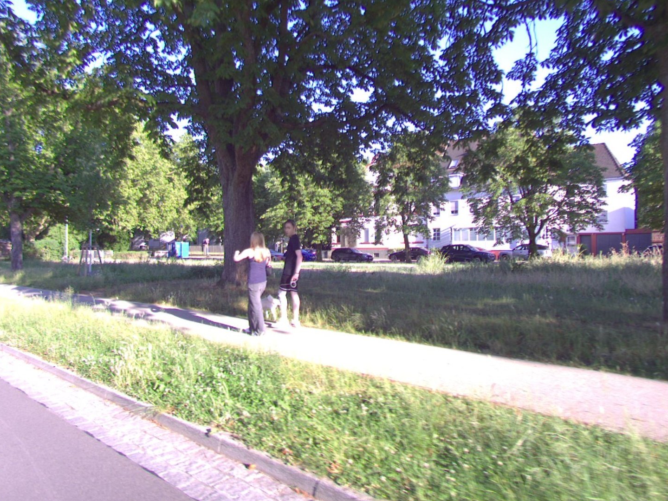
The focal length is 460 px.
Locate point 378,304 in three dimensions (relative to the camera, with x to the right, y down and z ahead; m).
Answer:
(0.89, 1.06, 9.44)

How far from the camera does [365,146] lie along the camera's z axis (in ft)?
38.9

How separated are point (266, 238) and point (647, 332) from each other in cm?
540

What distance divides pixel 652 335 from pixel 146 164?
195 ft

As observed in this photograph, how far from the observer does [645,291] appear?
990 cm

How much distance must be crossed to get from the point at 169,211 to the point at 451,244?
121 feet

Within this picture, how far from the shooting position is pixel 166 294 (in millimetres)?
13235

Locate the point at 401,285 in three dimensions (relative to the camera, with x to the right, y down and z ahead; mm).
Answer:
(1845, 927, 12790)

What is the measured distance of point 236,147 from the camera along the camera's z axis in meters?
10.6

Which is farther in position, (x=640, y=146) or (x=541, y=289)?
(x=640, y=146)

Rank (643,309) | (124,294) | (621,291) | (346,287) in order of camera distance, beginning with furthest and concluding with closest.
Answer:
(124,294), (346,287), (621,291), (643,309)

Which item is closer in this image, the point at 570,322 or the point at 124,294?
the point at 570,322

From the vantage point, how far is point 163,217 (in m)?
61.6

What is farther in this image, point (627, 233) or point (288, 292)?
point (627, 233)

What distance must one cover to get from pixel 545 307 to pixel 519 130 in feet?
12.0

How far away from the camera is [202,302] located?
1117 centimetres

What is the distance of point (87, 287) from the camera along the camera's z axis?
16.1 m

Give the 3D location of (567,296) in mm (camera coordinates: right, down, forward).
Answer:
(4710, 887, 9483)

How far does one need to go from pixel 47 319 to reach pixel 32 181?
66.7ft

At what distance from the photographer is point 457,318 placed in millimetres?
7679

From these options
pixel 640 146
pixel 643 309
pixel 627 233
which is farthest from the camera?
pixel 627 233

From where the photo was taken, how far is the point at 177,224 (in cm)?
7504

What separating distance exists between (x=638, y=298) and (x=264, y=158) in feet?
31.9
